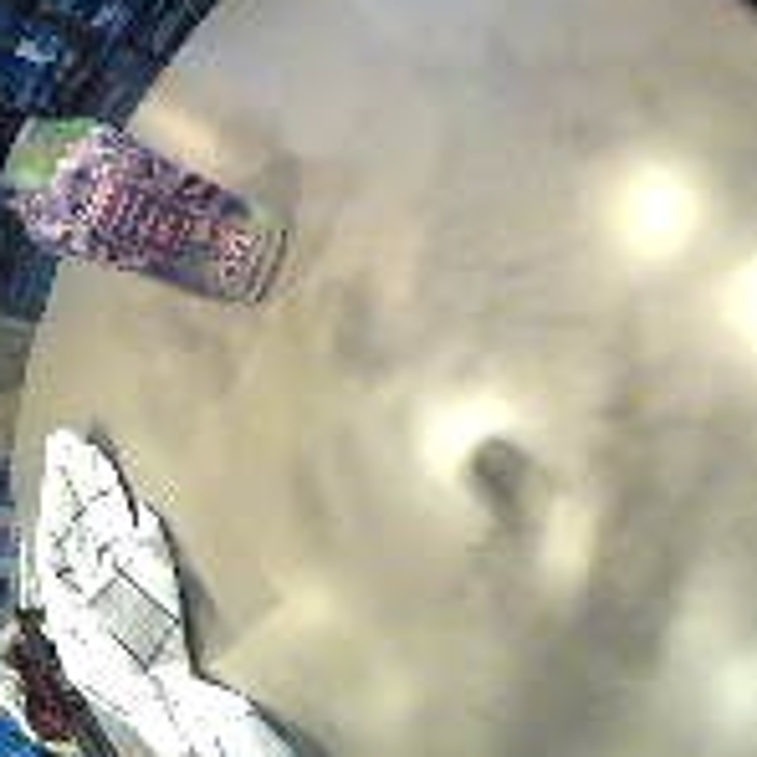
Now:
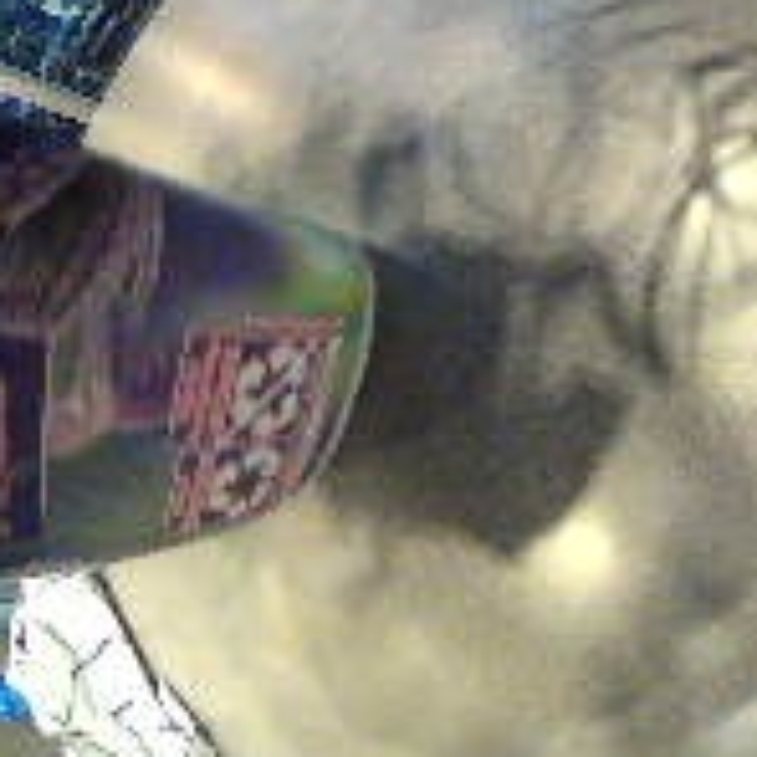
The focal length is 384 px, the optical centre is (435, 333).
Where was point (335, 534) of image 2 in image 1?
[249, 308]
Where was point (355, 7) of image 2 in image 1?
[270, 109]
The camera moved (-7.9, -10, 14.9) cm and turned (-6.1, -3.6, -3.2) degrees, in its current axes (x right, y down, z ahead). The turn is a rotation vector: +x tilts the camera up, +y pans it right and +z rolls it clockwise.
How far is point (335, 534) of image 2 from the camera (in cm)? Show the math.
In image 1: (249, 308)
Lens distortion: too large to triangulate
Estimated depth ≈ 9.2 cm
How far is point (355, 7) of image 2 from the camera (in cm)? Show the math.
In image 1: (270, 109)
Lens distortion: too large to triangulate
Estimated depth ≈ 11.4 cm
